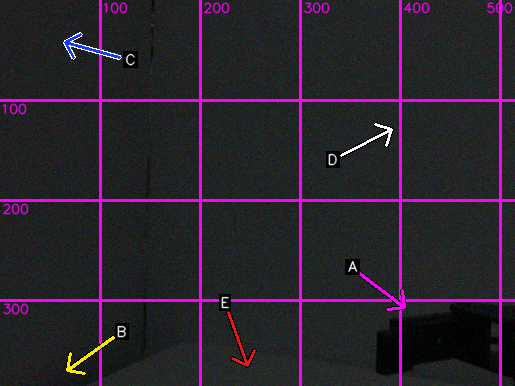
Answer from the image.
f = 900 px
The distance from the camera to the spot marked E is 88.8 centimeters.
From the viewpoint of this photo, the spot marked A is 88.4 centimeters away.
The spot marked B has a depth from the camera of 82.0 centimeters.
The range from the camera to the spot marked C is 77.9 centimeters.
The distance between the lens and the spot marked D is 87.3 centimeters.
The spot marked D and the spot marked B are 38.2 centimeters apart.
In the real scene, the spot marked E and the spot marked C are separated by 35.8 centimeters, point to point.
